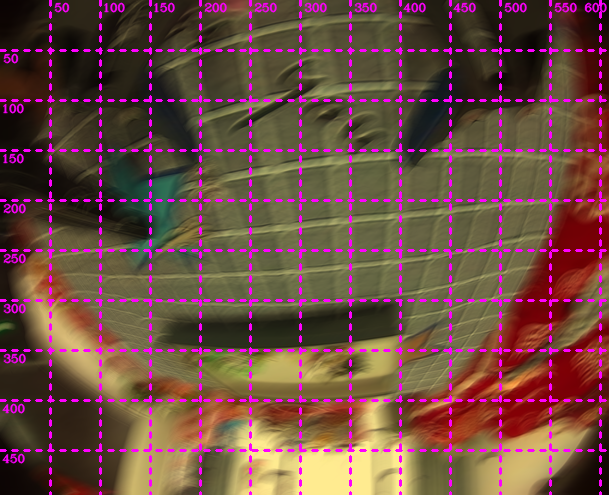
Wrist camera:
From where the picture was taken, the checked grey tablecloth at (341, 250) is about 174 mm away.
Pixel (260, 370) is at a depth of 317 mm.
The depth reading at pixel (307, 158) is 136 mm.
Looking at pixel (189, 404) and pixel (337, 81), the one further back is pixel (189, 404).
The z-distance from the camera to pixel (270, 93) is 114 mm.
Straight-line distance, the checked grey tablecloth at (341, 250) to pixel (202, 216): 108 mm.
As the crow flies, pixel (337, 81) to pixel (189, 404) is 2792 mm.
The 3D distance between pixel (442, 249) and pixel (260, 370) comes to 306 mm.
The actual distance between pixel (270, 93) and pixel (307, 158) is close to 46 mm.
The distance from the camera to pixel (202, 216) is 165 mm.
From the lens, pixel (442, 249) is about 168 mm away.
